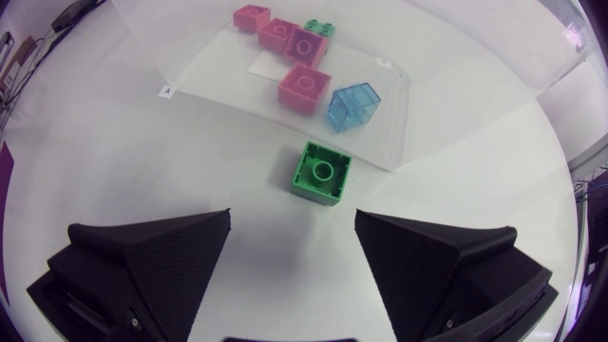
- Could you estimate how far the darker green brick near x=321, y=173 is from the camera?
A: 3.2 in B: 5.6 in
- B
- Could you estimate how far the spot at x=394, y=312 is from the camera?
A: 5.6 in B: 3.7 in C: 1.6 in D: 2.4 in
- D
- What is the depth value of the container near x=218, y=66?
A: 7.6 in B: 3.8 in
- A
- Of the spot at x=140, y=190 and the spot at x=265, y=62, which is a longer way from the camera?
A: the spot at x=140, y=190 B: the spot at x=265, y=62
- B
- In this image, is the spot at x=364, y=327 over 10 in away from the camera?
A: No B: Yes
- A
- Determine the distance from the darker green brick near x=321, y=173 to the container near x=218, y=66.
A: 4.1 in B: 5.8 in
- B
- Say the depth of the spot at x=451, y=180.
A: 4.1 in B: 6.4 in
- B
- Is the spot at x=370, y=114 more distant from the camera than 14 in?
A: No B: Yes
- A
